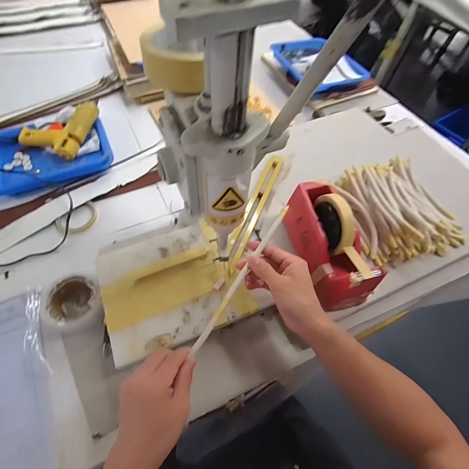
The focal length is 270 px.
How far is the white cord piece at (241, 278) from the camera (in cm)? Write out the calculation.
Edge pixels: (285, 206), (192, 356)
True span ≈ 26.1 cm
Apparent span = √((285 − 192)² + (356 − 206)²) = 176 px
Distance from the camera = focal length × true span ÷ apparent span = 270 × 26.1 ÷ 176 = 40.0 cm
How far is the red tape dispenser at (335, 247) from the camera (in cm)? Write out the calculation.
Edge pixels: (300, 183), (362, 304)
True span ≈ 22.2 cm
Apparent span = √((362 − 300)² + (304 − 183)²) = 136 px
Distance from the camera = focal length × true span ÷ apparent span = 270 × 22.2 ÷ 136 = 44.1 cm
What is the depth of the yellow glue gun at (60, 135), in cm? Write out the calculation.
Edge pixels: (19, 143), (98, 110)
True span ≈ 22.4 cm
Apparent span = √((98 − 19)² + (143 − 110)²) = 86 px
Distance from the camera = focal length × true span ÷ apparent span = 270 × 22.4 ÷ 86 = 70.3 cm
